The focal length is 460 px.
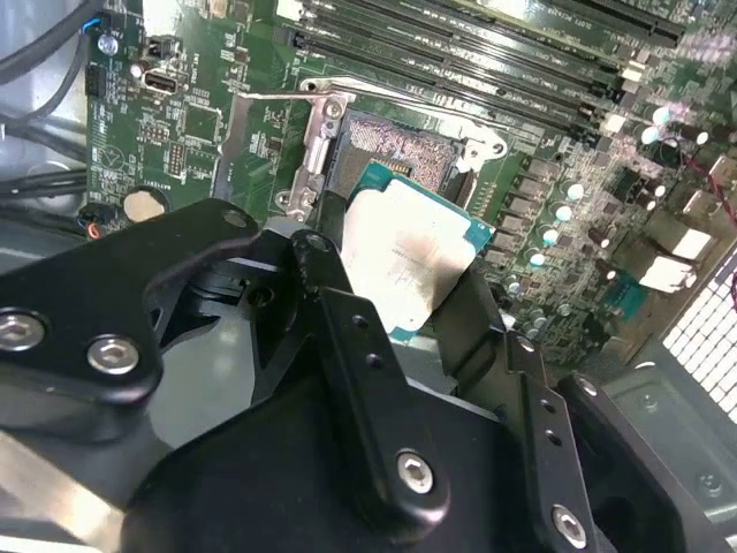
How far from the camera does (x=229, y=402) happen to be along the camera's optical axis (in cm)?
19.8

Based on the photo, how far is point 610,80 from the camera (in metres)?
0.20

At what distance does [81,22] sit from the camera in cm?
16.5

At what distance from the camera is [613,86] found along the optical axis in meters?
0.20

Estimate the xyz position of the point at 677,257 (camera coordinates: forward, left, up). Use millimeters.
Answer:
(228, -157, 8)

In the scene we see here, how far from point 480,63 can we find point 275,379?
0.17m

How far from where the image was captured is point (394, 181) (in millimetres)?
132

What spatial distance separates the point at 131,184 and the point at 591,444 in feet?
0.74

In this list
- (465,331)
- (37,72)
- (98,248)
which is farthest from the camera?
(37,72)

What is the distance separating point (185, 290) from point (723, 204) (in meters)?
0.25

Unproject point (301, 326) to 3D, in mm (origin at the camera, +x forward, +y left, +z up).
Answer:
(91, 13, -10)

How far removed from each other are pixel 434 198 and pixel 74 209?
0.21 m

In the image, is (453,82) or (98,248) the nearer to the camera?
(98,248)

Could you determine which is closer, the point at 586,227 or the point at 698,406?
the point at 698,406

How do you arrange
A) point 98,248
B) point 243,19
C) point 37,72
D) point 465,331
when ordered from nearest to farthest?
1. point 98,248
2. point 465,331
3. point 243,19
4. point 37,72

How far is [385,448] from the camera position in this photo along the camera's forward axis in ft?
0.20

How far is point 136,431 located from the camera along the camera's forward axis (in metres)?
0.06

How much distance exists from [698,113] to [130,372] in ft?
0.87

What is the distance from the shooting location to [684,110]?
0.712 feet

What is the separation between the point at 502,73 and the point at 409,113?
4.5 cm

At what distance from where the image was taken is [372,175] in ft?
0.43

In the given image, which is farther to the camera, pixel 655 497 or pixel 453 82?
pixel 453 82

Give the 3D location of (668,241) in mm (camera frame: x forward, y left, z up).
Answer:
(228, -152, 17)
